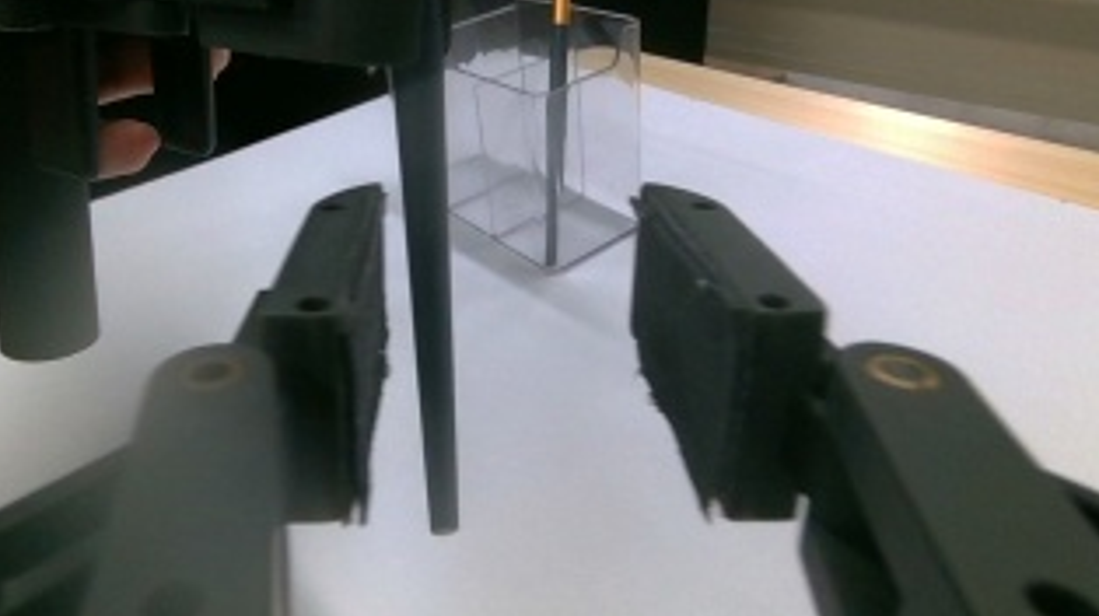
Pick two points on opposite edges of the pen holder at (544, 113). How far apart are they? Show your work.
True span ≈ 12.5 cm
Edges: (542, 1), (542, 264)
Apparent span = 264 - 1 = 263 px
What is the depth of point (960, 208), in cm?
33.9
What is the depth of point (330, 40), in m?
0.112
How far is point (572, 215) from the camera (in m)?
0.340
